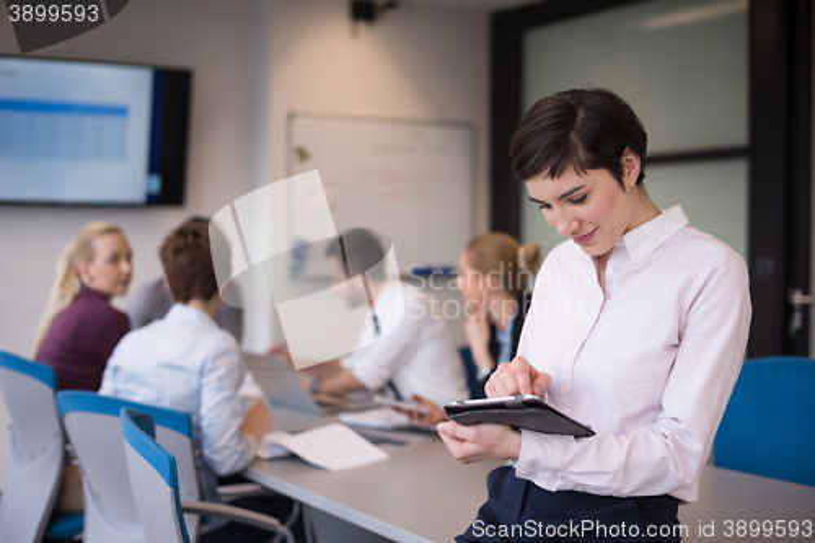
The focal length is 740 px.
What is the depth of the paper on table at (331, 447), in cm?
207.4
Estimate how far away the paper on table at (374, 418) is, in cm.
236.7
